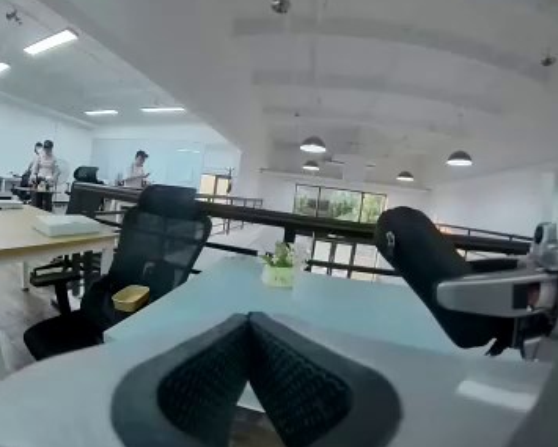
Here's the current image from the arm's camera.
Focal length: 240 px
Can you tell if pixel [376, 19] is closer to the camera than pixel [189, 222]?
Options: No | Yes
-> No
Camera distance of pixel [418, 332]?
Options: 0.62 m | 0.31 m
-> 0.62 m
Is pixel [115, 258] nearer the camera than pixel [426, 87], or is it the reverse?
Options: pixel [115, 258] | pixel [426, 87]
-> pixel [115, 258]
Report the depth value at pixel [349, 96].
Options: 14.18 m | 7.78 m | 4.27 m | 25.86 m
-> 4.27 m
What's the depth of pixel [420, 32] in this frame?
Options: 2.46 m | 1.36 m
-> 2.46 m
